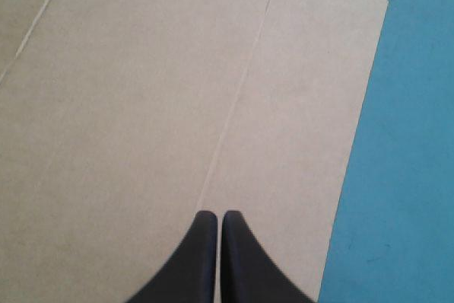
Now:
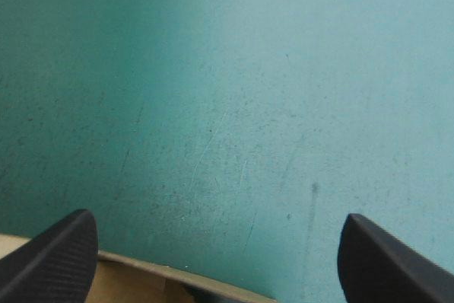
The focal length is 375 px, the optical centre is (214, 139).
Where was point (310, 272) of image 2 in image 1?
[304, 58]
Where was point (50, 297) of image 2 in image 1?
on the gripper
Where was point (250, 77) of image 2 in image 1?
out of view
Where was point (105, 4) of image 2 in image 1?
out of view
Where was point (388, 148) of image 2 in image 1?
out of view
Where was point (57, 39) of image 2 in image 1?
out of view
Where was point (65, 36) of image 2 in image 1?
out of view
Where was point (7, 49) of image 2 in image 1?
out of view
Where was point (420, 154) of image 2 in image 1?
out of view
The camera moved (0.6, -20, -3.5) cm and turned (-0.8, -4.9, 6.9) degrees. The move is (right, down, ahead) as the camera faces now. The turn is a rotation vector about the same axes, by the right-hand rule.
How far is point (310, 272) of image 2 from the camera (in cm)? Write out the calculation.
In image 1: (304, 58)
Lens distortion: small
Without the rotation = (304, 58) rotated by (0.8, 4.9, -6.9) degrees = (328, 38)
Parallax in y = 38 - 272 = -234 px
Pixels from centre = 38 - 139 = -101 px
Depth = (focal length * move down - pixels from centre * move ahead) / parallax = (375 * (-20) - (-101) * (-3.5)) / (-234) = (-7500 - 353.5) / (-234) = -7853.5 / (-234) = 33.6 cm
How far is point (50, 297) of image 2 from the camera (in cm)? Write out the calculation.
In image 1: it moves with the camera, so can't triangulate
Depth by eye: about 9.2 cm
